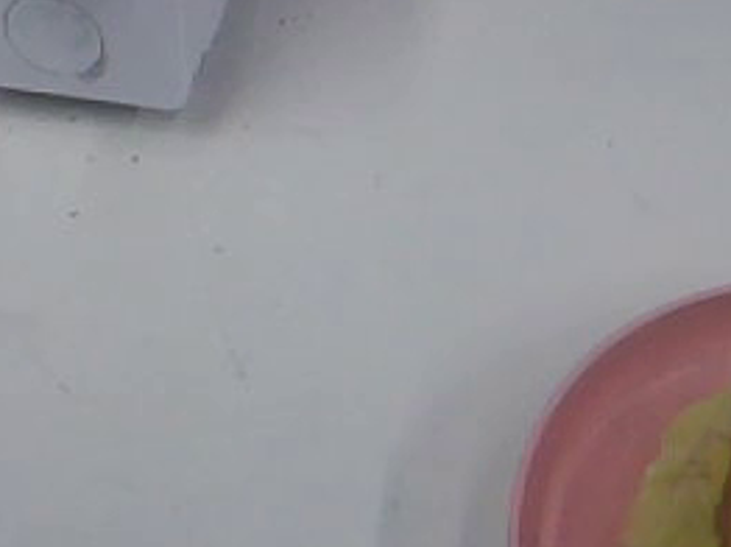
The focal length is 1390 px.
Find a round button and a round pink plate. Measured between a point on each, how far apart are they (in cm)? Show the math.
Round button: at (59, 40), depth ≈ 49.2 cm
Round pink plate: at (592, 447), depth ≈ 43.1 cm
Gap across the image ≈ 22.4 cm
Depth gap = 49.2 - 43.1 = 6.1 cm
Total distance = sqrt(gap across the image^2 + depth gap^2) = sqrt(22.4^2 + 6.1^2) = 23.2 cm
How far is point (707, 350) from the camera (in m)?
0.444
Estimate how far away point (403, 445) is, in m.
0.449
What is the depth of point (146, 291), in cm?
48.7
